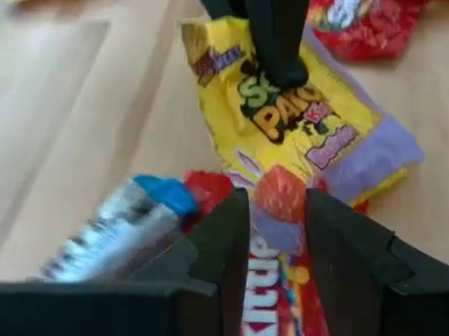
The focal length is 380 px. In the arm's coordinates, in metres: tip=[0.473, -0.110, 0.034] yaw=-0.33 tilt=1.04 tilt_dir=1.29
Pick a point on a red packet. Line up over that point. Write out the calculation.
Red packet: at (277, 199)
Spot straight below the gripper: (277, 204)
Error right in the picture ≈ 0.000 m
Error up in the picture ≈ 0.001 m
Picture right, in the arm's axes = (cos(yaw), sin(yaw)) = (cos(-0.33), sin(-0.33)) = (0.946, -0.324)
Picture up, in the arm's axes = (-sin(yaw), cos(yaw)) = (0.324, 0.946)
Move = error right · picture right + error up · picture up = 0.000 · (0.946, -0.324) + 0.001 · (0.324, 0.946) = (0.000, 0.001) m
Goal = tip + move = (0.473, -0.110) + (0.000, 0.001) = (0.473, -0.109) m
Distance to move = √(0.000² + 0.001²) = 0.001 m
Lined up before the move (within 0.02 m)? 0.001 < 0.02, so yes
